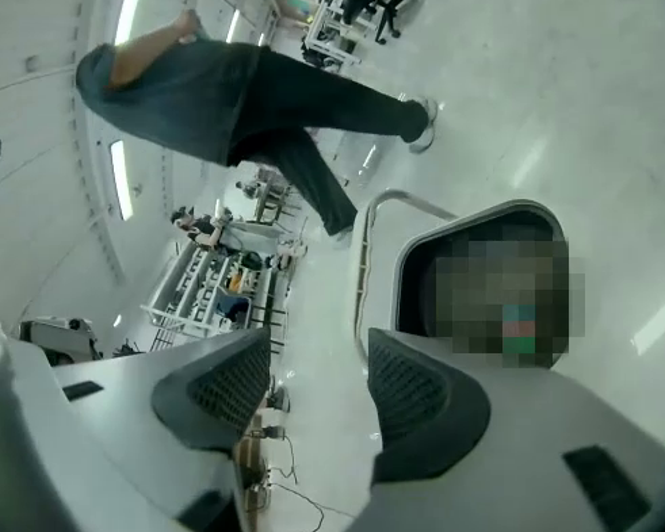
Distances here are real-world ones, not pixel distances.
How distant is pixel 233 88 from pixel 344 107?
296 millimetres

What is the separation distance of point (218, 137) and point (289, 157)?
0.248 meters

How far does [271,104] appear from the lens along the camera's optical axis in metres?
0.406

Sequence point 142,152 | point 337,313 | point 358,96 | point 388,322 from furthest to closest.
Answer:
point 142,152 > point 337,313 > point 388,322 > point 358,96

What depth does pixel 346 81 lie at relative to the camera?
1.372 feet

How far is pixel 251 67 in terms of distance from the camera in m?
0.320

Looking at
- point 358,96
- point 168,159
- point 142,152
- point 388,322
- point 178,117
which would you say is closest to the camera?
point 178,117

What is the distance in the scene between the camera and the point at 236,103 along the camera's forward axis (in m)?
0.370

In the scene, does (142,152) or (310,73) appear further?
(142,152)

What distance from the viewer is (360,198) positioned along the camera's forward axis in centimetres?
99.6

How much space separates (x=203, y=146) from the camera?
17.45 inches

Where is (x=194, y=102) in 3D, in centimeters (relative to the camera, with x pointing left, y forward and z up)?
(33.6, 33.2, 38.5)

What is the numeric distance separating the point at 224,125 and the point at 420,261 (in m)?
0.555

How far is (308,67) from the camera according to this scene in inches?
14.84

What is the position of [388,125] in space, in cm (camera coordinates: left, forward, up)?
(-17.5, 51.6, 41.7)

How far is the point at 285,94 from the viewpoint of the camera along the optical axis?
39.3cm

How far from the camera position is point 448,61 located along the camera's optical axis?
1.442 feet

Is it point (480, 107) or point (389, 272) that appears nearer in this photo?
point (480, 107)

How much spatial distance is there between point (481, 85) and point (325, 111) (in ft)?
1.440

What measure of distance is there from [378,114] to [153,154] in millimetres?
3253

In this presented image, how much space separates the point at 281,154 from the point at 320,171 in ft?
0.489

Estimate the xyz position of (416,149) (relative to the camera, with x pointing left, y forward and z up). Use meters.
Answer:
(-0.296, 0.604, 0.390)
